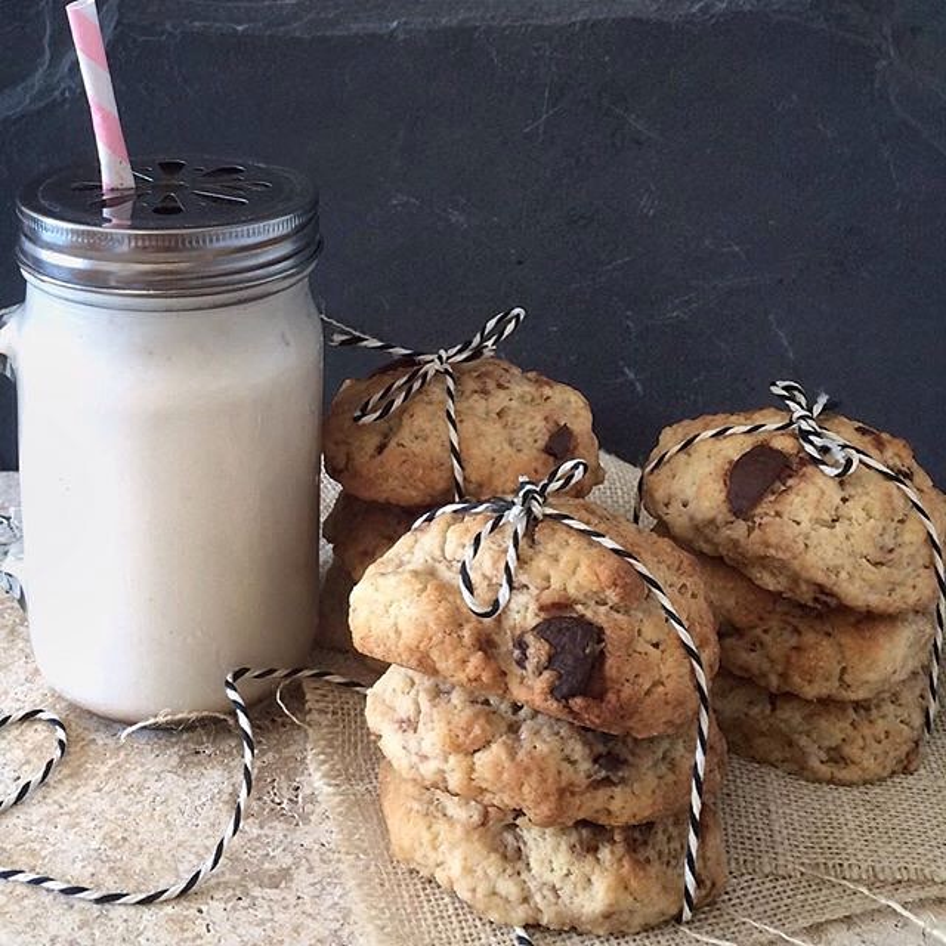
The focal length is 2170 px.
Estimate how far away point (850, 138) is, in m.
0.608
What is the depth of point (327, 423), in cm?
53.7
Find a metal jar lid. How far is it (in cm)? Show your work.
Position in the image: (170, 226)
Edges: (19, 235), (318, 220)
Apparent size = √((318 − 19)² + (235 − 220)²) = 299 px
True size ≈ 6.6 cm
Depth = focal length × true size / apparent size = 2170 × 6.6 / 299 = 47.9 cm
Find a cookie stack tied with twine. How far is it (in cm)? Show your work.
Position in the image: (546, 710)
Edges: (484, 501), (617, 931)
Apparent size = √((617 − 484)² + (931 − 501)²) = 450 px
True size ≈ 9.6 cm
Depth = focal length × true size / apparent size = 2170 × 9.6 / 450 = 46.3 cm
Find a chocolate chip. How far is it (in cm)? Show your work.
Position in the image: (571, 652)
Edges: (568, 615), (575, 695)
Apparent size = √((575 − 568)² + (695 − 615)²) = 80 px
True size ≈ 1.7 cm
Depth = focal length × true size / apparent size = 2170 × 1.7 / 80 = 46.1 cm
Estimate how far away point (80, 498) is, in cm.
50.1
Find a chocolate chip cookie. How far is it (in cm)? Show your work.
Position in the image: (544, 620)
Edges: (355, 587), (716, 652)
Apparent size = √((716 − 355)² + (652 − 587)²) = 367 px
True size ≈ 7.7 cm
Depth = focal length × true size / apparent size = 2170 × 7.7 / 367 = 45.5 cm
